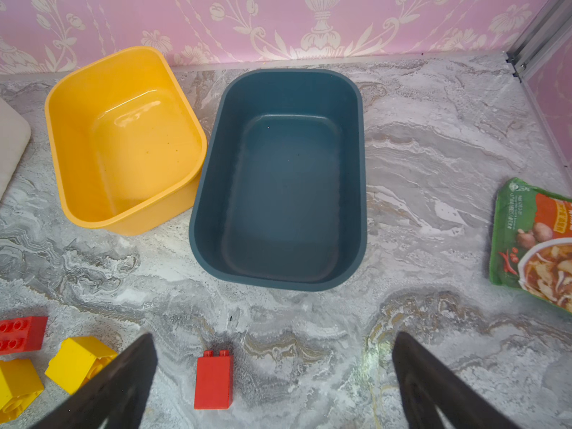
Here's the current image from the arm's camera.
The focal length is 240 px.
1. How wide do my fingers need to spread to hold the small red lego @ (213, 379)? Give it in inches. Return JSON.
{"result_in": 1.3}
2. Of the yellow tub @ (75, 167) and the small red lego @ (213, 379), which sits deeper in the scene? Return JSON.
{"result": "yellow tub"}
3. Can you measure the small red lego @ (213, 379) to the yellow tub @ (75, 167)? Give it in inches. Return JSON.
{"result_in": 11.1}
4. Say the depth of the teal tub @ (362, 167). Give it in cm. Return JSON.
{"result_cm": 23.5}
